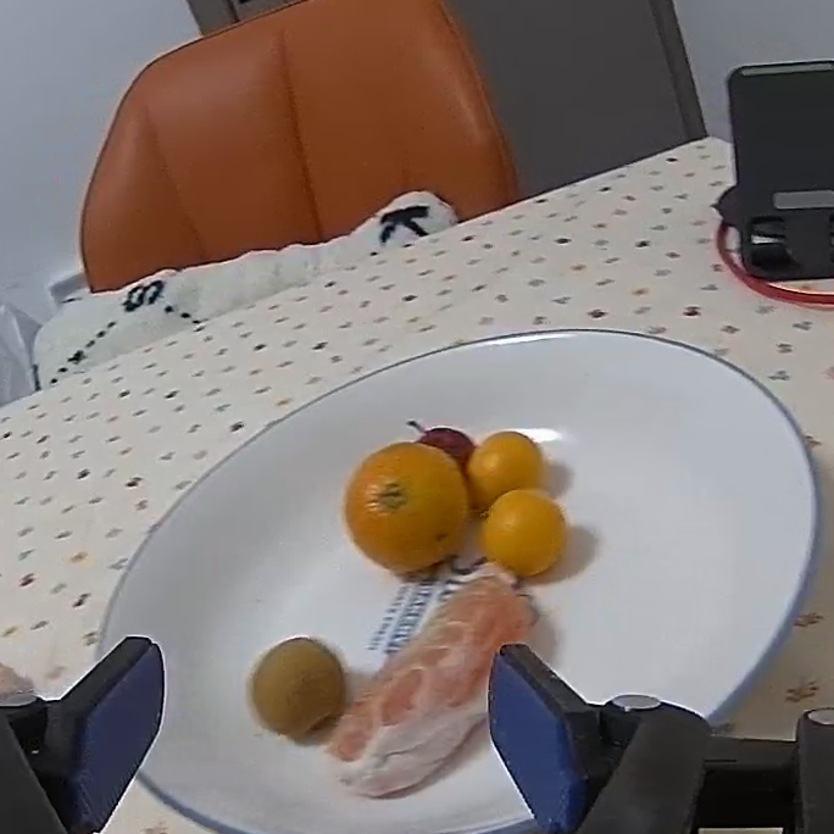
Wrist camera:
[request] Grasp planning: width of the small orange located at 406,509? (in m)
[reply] Close to 0.038m.
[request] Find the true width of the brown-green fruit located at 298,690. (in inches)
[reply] 1.1in, roughly.
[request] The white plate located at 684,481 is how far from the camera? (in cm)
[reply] 25.7cm.
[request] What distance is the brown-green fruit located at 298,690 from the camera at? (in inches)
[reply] It's about 9.3in away.
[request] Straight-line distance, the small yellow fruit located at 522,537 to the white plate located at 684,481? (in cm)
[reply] roughly 5.4cm
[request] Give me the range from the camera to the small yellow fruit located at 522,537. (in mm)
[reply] It's roughly 255mm from the lens.
